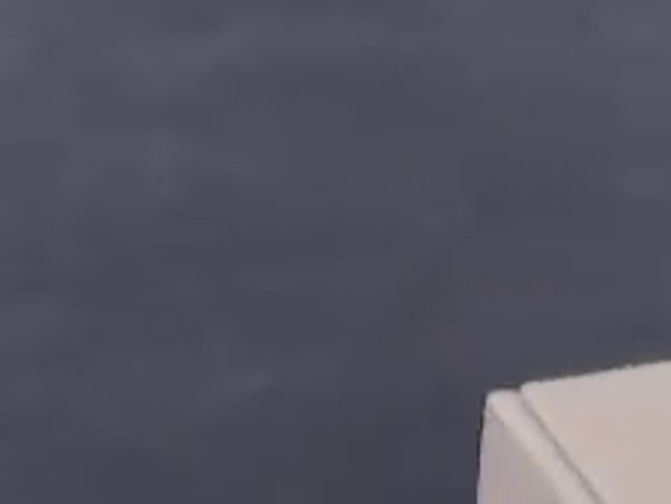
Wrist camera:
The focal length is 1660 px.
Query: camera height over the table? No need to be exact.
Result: 0.28 metres
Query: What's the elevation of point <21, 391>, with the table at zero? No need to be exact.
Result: 0.00 metres
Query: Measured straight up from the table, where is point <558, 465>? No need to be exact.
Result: 0.09 metres
